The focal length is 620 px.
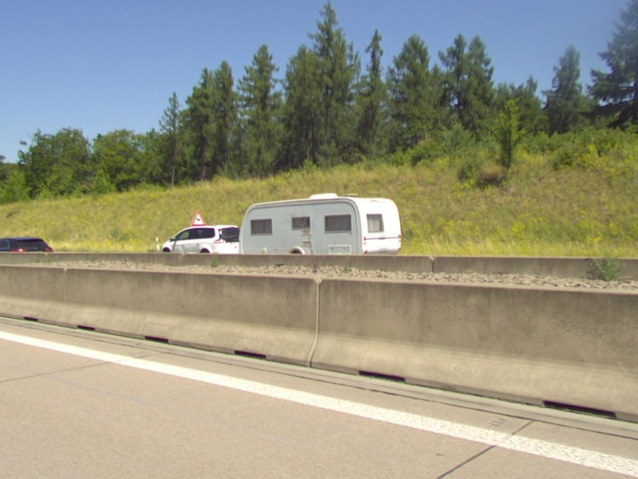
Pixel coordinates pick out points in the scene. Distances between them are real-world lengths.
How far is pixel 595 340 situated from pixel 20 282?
10.8 metres

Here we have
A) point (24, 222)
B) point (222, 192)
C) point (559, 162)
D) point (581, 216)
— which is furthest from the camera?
point (24, 222)

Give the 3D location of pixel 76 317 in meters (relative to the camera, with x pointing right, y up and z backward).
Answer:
(-4.17, -1.30, -10.64)

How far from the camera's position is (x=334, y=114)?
7992 centimetres

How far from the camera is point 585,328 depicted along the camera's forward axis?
540cm

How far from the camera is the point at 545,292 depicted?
5.60m

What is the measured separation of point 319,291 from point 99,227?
52.9 m

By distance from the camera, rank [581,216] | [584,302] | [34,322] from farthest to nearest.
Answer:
1. [581,216]
2. [34,322]
3. [584,302]

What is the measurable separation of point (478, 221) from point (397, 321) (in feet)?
87.9

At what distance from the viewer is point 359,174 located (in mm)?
42829

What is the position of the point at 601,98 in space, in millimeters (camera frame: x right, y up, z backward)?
(29049, 14112, -64777)

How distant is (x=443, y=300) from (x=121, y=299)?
5707 millimetres

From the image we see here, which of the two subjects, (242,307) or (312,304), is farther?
(242,307)

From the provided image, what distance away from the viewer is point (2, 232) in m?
69.0

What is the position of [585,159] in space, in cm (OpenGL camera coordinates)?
(1379, 403, -3261)

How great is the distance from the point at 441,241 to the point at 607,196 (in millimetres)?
12376

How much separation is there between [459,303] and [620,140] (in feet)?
102

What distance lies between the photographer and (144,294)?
949 centimetres

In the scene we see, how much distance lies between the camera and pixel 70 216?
209 feet

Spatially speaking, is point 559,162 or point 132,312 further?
point 559,162

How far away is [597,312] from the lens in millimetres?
5291

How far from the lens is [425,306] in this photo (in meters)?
6.39

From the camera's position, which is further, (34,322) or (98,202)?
(98,202)
